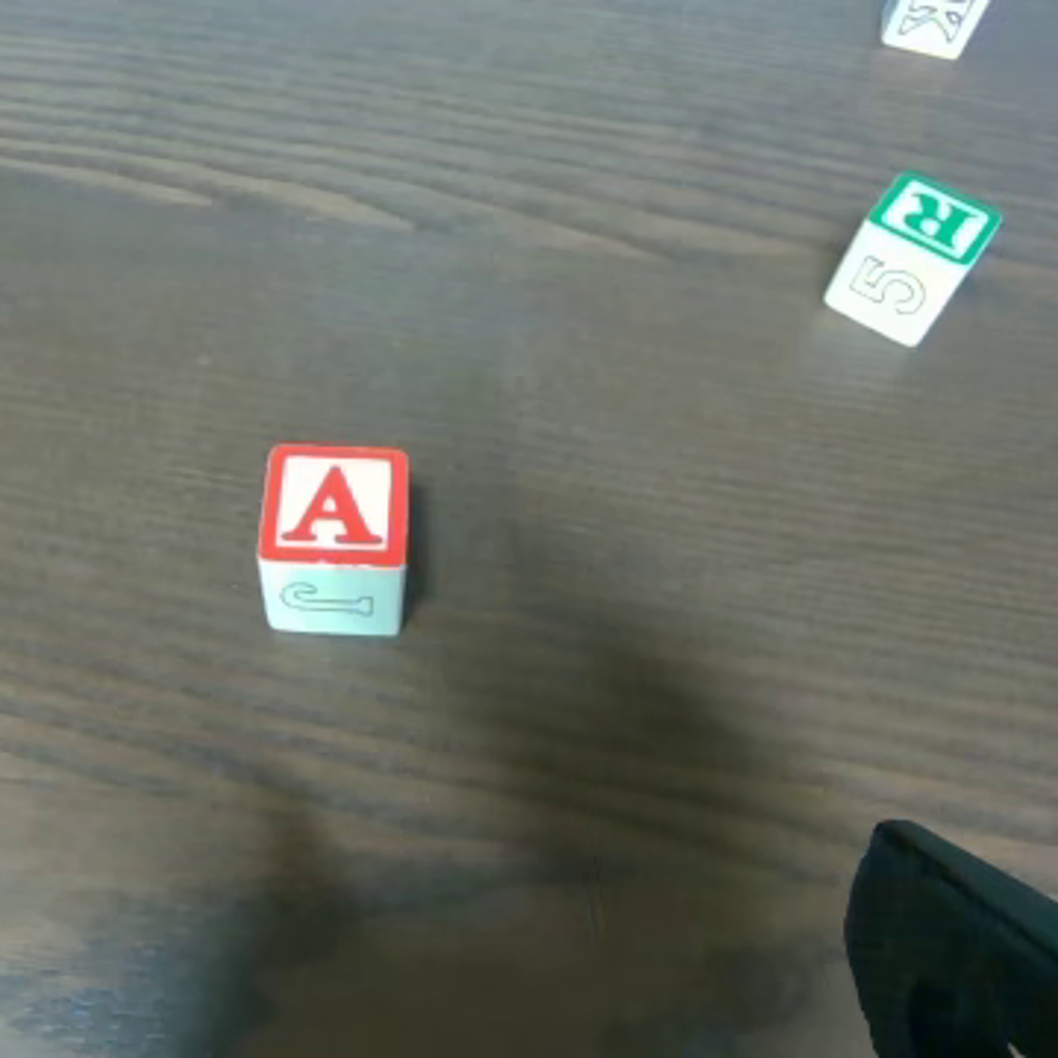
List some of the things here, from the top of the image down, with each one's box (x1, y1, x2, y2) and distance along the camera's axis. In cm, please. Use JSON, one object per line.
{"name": "white block", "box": [826, 173, 1002, 347], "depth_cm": 25.9}
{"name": "green letter block", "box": [870, 173, 1002, 267], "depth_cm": 25.5}
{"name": "white block", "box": [259, 444, 409, 635], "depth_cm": 19.4}

